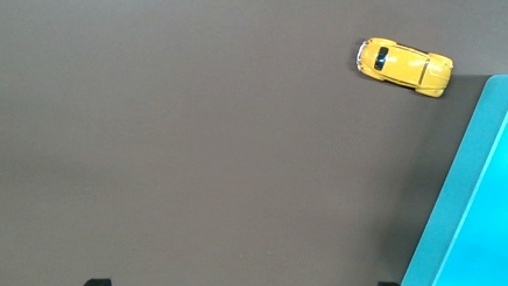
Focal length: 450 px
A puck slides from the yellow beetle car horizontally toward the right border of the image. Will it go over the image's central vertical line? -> no
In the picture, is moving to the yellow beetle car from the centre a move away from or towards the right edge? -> towards
